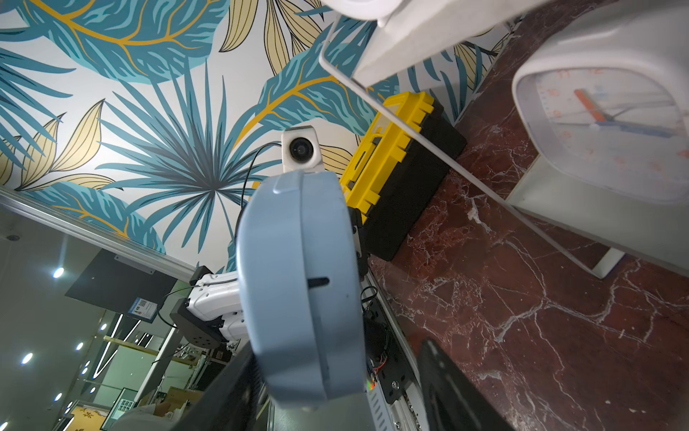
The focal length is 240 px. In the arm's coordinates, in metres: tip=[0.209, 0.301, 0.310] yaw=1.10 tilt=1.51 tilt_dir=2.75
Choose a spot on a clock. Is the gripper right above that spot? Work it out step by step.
Clock: pixel (298, 280)
Where the gripper would land: (340, 350)
Offset right in the picture ≈ 0.022 m (measured parallel to the ground, though from here the point appears left of the landing spot)
Offset up in the picture ≈ 0.000 m
Picture right, in the arm's axes = (cos(yaw), sin(yaw)) = (cos(1.10), sin(1.10)) = (0.454, 0.891)
Picture up, in the arm's axes = (-sin(yaw), cos(yaw)) = (-0.891, 0.454)
Move = offset right × picture right + offset up × picture up = 0.022 × (0.454, 0.891) + 0.000 × (-0.891, 0.454) = (0.010, 0.020) m
Goal = tip + move = (0.209, 0.301) + (0.010, 0.020) = (0.219, 0.321) m
Length of the move = √(0.010² + 0.020²) = 0.022 m
Lined up (within 0.02 m)? 0.022 ≥ 0.02, so no
